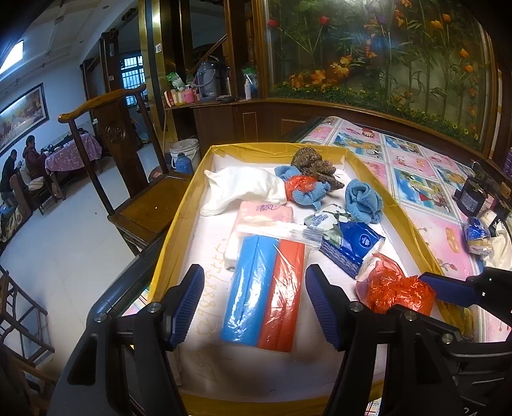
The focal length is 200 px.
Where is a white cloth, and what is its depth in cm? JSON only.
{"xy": [233, 182], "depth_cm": 23.2}
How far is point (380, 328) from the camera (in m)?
0.064
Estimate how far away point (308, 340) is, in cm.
12.3
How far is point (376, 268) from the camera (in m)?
0.130
